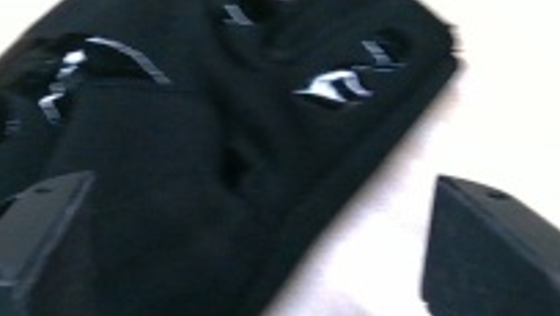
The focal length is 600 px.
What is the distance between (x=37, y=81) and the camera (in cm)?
13.9

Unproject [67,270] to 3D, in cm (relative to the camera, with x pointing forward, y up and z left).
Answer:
(7.7, -1.5, 2.8)

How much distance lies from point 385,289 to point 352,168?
0.029 metres

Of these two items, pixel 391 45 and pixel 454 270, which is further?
pixel 391 45

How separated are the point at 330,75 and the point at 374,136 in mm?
19

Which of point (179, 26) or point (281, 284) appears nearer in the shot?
point (281, 284)

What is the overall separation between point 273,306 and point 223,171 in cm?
3.3

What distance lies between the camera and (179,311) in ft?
0.404

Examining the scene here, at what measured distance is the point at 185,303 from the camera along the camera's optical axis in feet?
0.406

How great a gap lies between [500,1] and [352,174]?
0.072 metres

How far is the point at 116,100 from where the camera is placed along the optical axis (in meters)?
0.135

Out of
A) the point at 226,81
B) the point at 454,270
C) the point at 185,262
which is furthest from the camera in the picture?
the point at 226,81

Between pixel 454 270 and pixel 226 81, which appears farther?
pixel 226 81

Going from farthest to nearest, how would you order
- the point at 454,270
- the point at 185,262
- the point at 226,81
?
the point at 226,81 > the point at 185,262 > the point at 454,270

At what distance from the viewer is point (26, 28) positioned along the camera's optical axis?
0.165 metres

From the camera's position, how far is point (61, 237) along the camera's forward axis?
75mm

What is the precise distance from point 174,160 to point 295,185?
0.029 metres

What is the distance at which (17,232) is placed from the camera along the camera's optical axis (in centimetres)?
7.3

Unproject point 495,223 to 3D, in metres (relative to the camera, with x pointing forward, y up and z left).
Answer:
(0.084, -0.009, -0.029)

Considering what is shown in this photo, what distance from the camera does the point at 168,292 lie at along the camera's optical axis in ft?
0.406

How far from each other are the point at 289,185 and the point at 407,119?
0.118 feet

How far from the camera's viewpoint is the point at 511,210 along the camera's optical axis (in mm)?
89

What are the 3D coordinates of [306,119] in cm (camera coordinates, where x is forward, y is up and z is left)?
(14.7, 0.9, -0.6)
